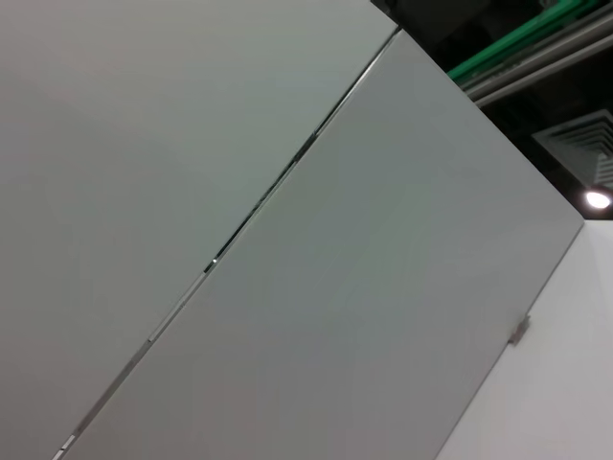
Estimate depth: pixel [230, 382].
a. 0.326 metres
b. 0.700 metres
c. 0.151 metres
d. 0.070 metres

b

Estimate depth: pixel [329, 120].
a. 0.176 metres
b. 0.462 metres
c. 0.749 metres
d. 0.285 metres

c

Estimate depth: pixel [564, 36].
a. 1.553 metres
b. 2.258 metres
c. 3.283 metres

b

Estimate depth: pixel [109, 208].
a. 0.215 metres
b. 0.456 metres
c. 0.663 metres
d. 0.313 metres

c

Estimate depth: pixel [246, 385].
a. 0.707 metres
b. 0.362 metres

a

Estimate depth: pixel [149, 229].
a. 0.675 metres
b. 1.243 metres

a

